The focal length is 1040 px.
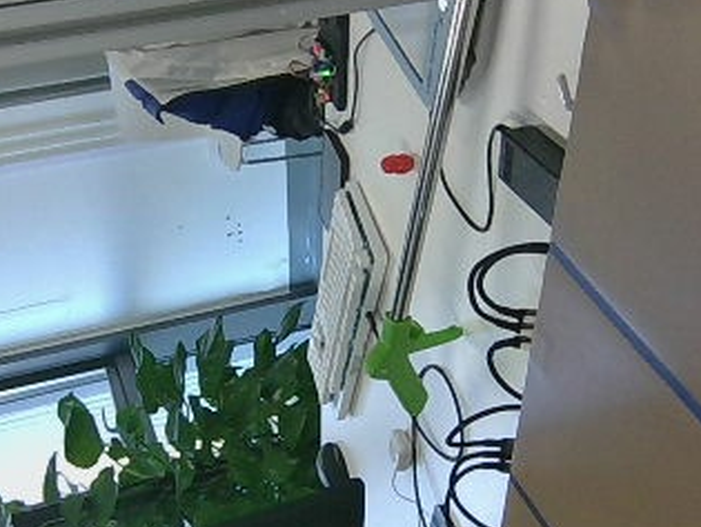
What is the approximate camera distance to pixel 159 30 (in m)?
0.500

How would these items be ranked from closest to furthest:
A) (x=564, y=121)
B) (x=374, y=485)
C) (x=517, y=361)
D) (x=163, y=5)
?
(x=163, y=5) < (x=564, y=121) < (x=517, y=361) < (x=374, y=485)

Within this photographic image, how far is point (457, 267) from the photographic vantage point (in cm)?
107.2

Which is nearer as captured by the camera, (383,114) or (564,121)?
(564,121)

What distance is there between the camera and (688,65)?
55.0 centimetres

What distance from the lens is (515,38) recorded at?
86.9 centimetres

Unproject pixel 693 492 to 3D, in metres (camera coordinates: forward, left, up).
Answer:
(0.628, -0.204, -0.137)

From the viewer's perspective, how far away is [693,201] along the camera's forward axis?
1.872 ft

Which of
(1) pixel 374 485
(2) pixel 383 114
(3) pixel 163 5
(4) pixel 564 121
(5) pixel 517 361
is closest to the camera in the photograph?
(3) pixel 163 5

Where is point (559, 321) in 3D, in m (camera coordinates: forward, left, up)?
(0.739, -0.147, -0.041)

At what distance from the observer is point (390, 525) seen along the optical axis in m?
1.512

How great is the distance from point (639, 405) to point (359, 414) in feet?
3.028

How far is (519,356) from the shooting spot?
0.924 metres

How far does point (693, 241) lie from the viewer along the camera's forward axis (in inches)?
22.75

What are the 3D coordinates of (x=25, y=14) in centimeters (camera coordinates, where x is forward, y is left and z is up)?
(47.2, 15.0, 11.5)

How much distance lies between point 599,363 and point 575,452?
0.092 m

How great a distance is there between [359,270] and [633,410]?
657mm

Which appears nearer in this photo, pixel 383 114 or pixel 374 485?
pixel 383 114

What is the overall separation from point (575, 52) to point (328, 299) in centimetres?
74.2

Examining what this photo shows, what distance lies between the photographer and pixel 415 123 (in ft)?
3.604

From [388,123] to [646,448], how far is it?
1.948 ft

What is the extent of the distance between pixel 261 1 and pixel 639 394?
0.343 metres
